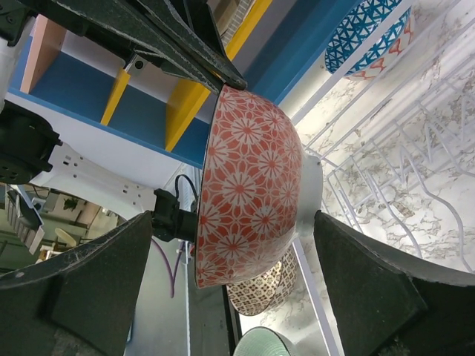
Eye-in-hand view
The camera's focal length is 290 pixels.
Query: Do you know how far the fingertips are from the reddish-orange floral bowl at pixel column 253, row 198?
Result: Approx. 3.4 cm
